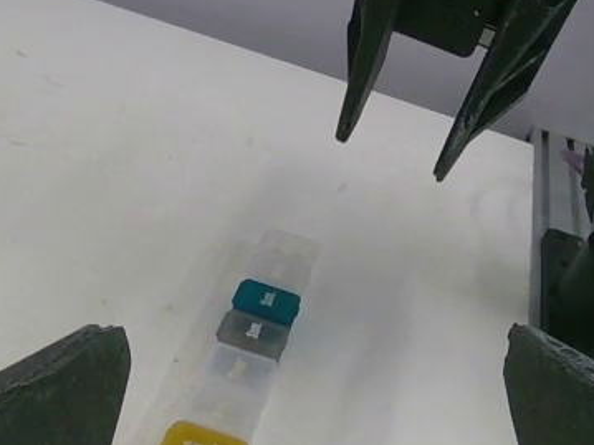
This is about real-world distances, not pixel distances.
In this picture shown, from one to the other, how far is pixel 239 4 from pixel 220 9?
0.023 meters

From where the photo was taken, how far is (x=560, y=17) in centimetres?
27.0

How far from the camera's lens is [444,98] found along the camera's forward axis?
75.1 cm

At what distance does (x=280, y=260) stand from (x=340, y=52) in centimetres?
39.3

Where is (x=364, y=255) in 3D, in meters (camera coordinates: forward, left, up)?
(0.491, -0.052, -0.026)

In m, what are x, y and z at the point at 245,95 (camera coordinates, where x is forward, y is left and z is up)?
(0.649, 0.050, 0.124)

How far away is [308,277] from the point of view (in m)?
0.432

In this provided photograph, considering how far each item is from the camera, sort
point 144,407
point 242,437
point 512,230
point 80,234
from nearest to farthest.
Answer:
point 242,437, point 144,407, point 80,234, point 512,230

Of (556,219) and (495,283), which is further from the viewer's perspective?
(556,219)

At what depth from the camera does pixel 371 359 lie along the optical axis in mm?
410

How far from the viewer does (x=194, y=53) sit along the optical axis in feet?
2.290

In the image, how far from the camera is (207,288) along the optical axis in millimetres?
431

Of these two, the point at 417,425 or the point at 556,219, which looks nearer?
the point at 417,425

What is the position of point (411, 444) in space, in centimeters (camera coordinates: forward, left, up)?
(36.5, -6.6, -12.8)

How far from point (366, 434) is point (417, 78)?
0.487m

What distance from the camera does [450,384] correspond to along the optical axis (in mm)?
407

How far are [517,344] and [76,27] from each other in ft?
2.156

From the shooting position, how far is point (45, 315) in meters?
0.386

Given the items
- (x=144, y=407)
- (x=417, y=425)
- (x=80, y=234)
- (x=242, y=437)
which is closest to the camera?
(x=242, y=437)

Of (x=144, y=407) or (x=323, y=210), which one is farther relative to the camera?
(x=323, y=210)

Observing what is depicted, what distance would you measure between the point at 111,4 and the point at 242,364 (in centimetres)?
59.2

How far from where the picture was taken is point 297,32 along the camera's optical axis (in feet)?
2.478

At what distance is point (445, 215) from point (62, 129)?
328 millimetres
